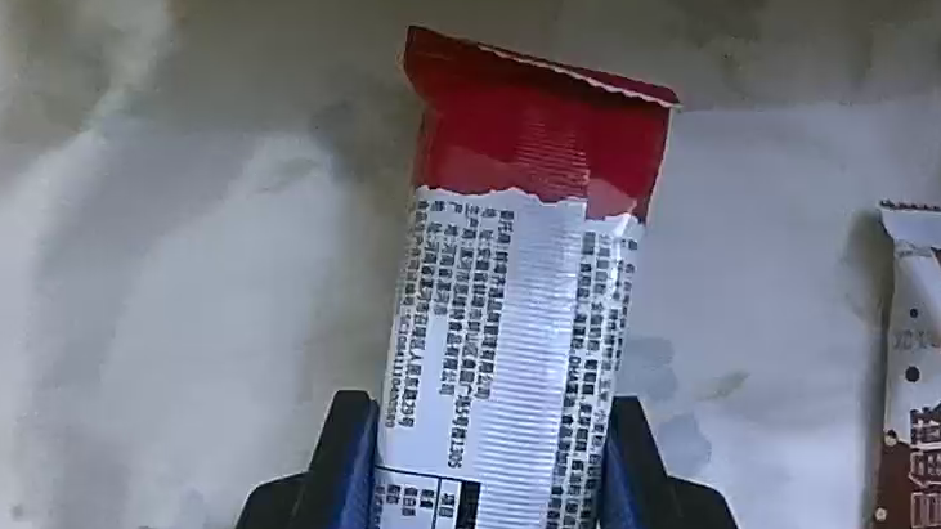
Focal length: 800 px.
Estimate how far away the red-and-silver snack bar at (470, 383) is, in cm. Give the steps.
Physical size ≈ 3.1 cm
Endpoints: (387, 373), (610, 400)
Size in the image = √((610 - 387)² + (400 - 373)²) = 225 px
Distance from the camera = focal length × physical size / size in the image = 800 × 3.1 / 225 = 11.0 cm
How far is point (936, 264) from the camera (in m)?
0.143
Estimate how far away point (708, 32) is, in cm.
15.4
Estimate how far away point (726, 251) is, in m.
0.147
